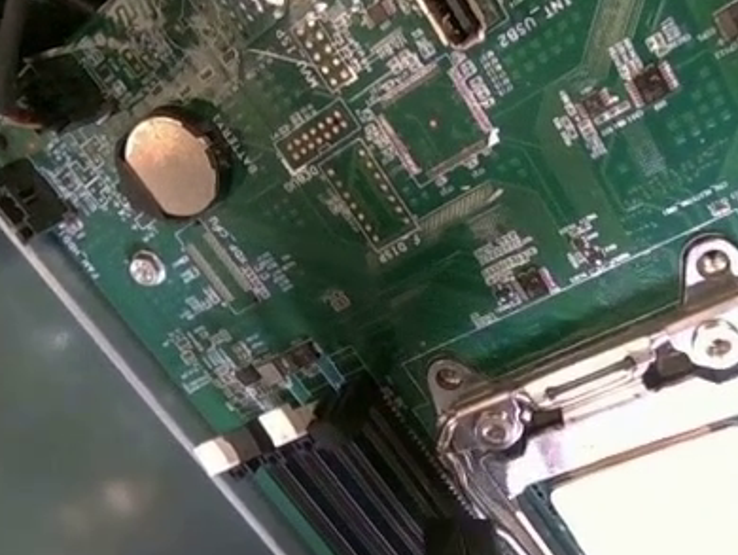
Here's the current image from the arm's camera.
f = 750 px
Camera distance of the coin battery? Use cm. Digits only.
14.6
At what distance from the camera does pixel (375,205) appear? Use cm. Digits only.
14.3
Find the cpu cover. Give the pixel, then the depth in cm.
(625,398), 13.7 cm
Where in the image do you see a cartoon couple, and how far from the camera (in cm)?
Not in the image
